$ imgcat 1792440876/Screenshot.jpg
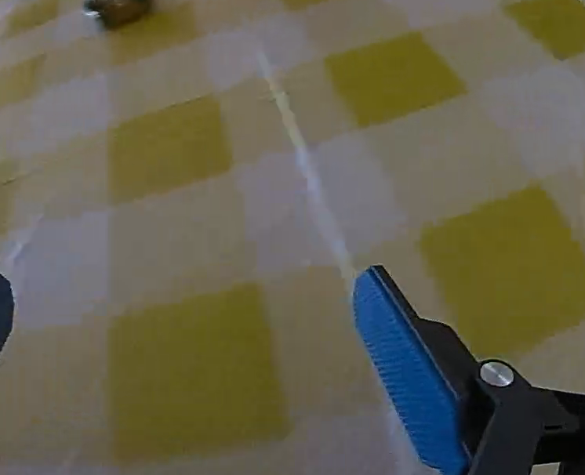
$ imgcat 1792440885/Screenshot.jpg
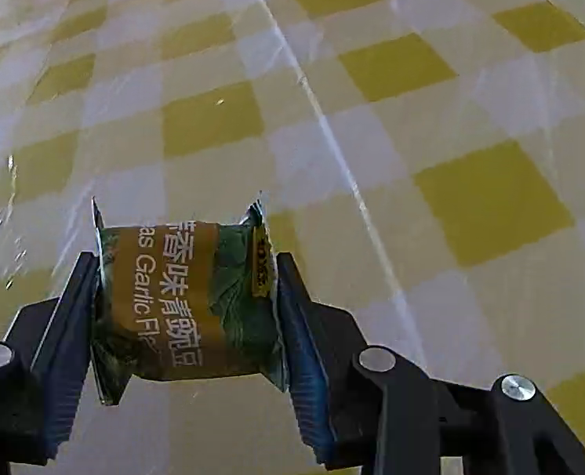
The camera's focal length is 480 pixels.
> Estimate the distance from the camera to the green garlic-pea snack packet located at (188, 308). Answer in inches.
3.9 in
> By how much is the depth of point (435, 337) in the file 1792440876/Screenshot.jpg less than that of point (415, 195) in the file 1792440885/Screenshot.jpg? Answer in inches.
4.4 in
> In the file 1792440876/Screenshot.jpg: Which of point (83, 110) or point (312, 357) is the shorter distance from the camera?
point (312, 357)
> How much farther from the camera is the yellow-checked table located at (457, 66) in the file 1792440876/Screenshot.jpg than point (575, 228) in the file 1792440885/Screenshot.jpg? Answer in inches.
1.5 in
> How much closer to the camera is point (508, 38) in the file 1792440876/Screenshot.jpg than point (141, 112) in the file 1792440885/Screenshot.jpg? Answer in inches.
2.4 in
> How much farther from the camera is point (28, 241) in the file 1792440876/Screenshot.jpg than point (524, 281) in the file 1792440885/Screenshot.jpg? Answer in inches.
1.0 in
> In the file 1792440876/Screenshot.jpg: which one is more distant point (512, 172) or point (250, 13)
point (250, 13)
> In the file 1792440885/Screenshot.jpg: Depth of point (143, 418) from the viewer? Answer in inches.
6.3 in
